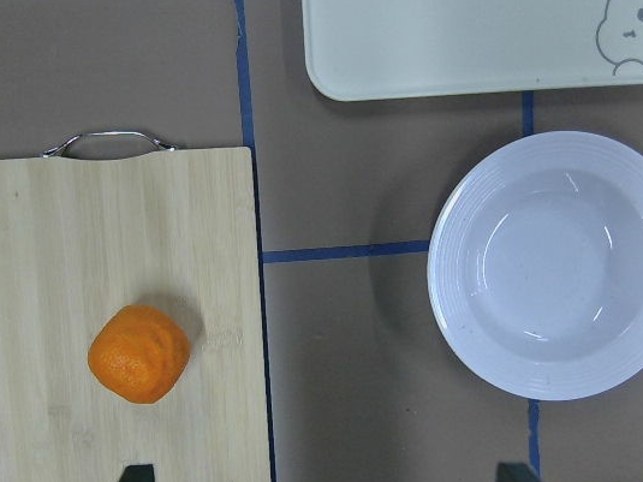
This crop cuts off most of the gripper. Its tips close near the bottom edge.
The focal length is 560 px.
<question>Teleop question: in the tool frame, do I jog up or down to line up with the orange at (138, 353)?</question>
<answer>down</answer>
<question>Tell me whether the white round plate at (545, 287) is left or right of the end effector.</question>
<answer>right</answer>
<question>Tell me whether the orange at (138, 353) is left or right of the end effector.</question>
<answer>left</answer>
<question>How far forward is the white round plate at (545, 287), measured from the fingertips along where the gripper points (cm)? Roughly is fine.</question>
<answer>about 33 cm</answer>
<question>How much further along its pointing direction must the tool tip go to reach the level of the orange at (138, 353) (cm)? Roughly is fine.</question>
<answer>about 27 cm</answer>
